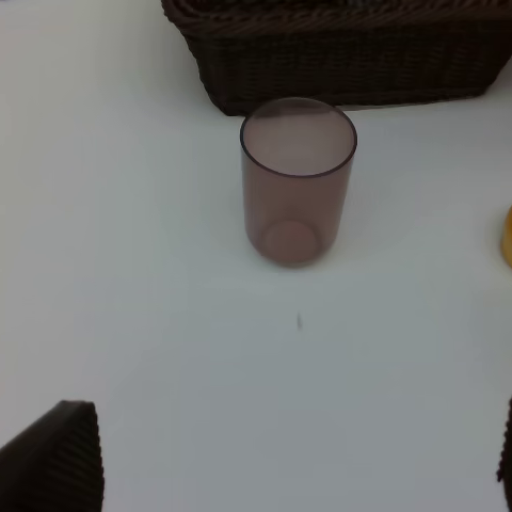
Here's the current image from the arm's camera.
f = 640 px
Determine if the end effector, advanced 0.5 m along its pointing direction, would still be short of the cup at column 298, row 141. No.
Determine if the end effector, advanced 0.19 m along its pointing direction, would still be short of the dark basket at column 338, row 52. Yes.
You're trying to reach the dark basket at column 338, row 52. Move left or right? right
